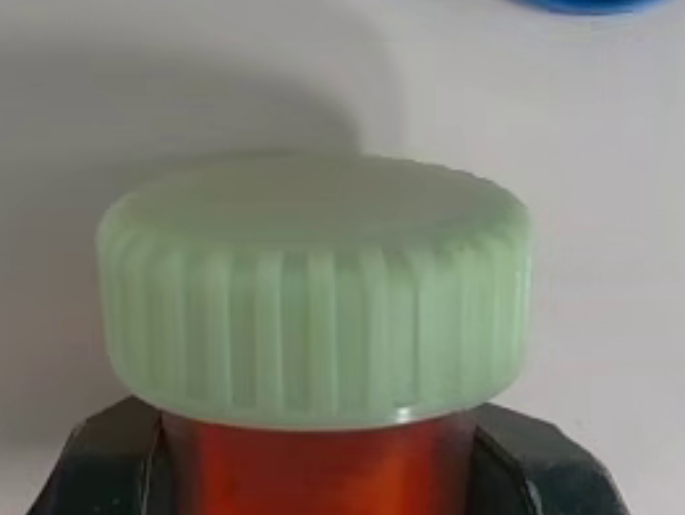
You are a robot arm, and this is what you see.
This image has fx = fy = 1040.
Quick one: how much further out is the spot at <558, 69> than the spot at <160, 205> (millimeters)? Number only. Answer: 23
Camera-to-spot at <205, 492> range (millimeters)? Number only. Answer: 81
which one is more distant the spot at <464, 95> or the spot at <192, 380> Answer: spot at <464, 95>
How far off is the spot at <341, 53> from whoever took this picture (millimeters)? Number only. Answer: 97
